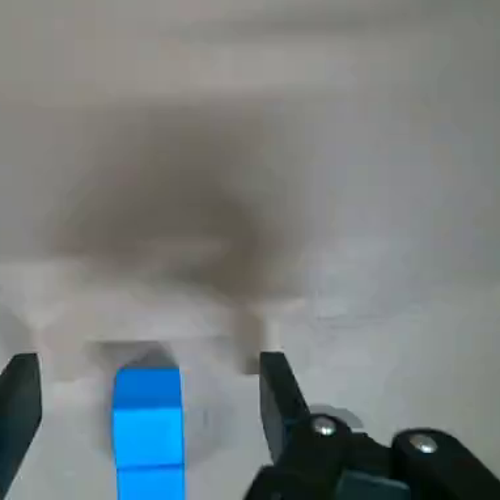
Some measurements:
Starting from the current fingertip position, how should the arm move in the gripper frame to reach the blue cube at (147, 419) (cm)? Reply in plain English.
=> 0.1 centimeters to the left, 0.7 centimeters down and 1.8 centimeters back to reach the blue cube at (147, 419).
